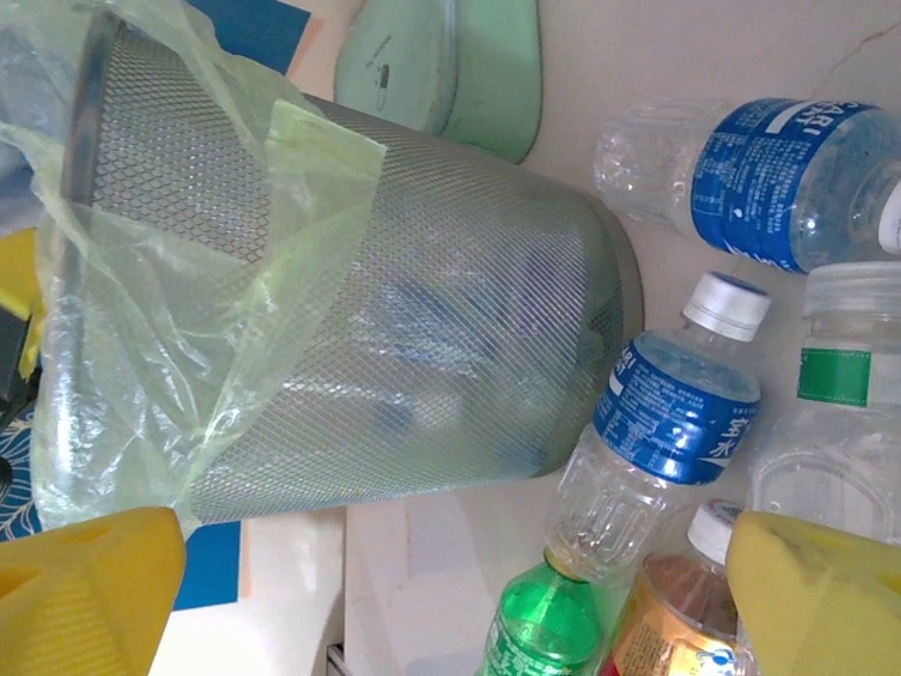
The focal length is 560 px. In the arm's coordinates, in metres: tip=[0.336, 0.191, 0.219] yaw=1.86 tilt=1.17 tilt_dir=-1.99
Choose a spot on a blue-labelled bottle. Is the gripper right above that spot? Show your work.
Blue-labelled bottle: pixel (663, 423)
Where the gripper would land: (898, 494)
Offset right in the image ≈ -0.081 m
Offset up in the image ≈ 0.023 m
Image right, in the arm's axes = (cos(yaw), sin(yaw)) = (cos(1.86), sin(1.86)) = (-0.285, 0.958)
Image up, in the arm's axes = (-sin(yaw), cos(yaw)) = (-0.958, -0.285)
Move = offset right · image right + offset up · image up = -0.081 · (-0.285, 0.958) + 0.023 · (-0.958, -0.285) = (0.001, -0.084) m
New position = tip + move = (0.336, 0.191) + (0.001, -0.084) = (0.337, 0.107) m
Length of the move = √(0.001² + (-0.084)²) = 0.084 m
Lined up (within 0.02 m)? 0.084 ≥ 0.02, so no
